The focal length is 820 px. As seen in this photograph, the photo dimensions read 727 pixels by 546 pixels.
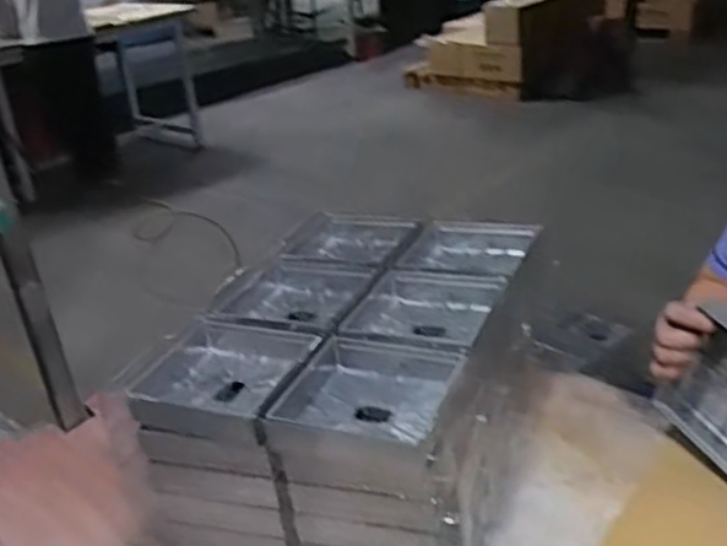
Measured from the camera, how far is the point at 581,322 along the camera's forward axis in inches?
70.59

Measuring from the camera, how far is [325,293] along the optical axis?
96.8 centimetres

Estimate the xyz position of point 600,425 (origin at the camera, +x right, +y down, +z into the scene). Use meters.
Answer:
(0.275, 0.177, 0.950)

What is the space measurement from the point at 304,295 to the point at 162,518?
307mm

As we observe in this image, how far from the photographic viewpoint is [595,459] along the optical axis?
0.892 metres

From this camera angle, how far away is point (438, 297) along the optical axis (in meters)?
0.909

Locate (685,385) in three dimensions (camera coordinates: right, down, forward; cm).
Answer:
(35.5, 12.5, 90.2)

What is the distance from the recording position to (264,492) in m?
0.746

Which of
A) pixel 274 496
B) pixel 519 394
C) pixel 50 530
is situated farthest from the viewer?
pixel 519 394

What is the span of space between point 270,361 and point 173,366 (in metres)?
0.100

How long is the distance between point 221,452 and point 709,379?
0.527 metres

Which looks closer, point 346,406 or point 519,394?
point 346,406

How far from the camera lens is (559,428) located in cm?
94.4

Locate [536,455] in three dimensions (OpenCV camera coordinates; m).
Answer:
(0.190, 0.202, 0.899)

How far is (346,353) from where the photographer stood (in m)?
0.795

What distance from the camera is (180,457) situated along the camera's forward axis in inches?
30.62

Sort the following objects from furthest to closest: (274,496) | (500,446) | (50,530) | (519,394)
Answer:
(519,394) > (500,446) > (50,530) > (274,496)

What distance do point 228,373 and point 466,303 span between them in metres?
0.270

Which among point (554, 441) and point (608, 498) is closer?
point (608, 498)

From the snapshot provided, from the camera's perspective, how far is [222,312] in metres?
0.895

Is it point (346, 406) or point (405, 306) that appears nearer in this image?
point (346, 406)

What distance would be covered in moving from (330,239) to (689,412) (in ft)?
1.627

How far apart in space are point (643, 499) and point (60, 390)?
72.5cm
